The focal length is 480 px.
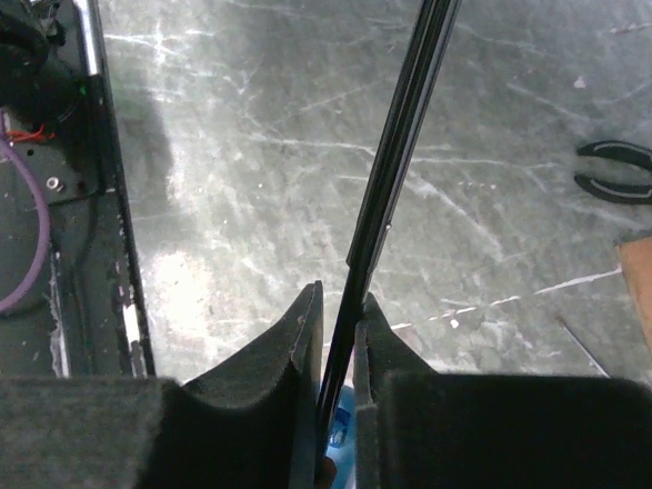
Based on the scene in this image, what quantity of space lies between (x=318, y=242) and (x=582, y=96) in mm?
286

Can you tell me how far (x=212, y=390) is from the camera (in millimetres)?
75

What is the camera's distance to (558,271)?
1.352 ft

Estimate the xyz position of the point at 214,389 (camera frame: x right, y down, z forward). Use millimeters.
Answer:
(-17, 22, 75)

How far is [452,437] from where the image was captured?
30mm

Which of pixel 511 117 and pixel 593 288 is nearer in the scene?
pixel 593 288

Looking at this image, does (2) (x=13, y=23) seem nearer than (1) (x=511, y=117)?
Yes

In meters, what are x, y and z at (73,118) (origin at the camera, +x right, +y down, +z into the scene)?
(-0.225, -0.113, 0.442)

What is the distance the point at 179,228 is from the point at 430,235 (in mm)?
222

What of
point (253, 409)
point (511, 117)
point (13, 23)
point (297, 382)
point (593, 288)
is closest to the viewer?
point (253, 409)

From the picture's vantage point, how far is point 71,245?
17.11 inches

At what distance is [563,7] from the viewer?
455 millimetres

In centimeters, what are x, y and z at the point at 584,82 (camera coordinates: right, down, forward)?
(24.7, -15.4, 44.1)

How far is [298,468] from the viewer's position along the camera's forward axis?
89 millimetres

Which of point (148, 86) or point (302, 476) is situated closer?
point (302, 476)

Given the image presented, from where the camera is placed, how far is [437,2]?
86 mm

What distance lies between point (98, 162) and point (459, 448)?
0.47 m

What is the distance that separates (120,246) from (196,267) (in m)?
0.07

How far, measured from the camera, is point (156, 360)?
0.42 meters

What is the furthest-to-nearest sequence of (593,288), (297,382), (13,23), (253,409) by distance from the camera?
(593,288) → (13,23) → (297,382) → (253,409)

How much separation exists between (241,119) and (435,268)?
0.732 ft

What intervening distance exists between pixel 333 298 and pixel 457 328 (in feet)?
0.36

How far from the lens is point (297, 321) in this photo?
11.4 centimetres
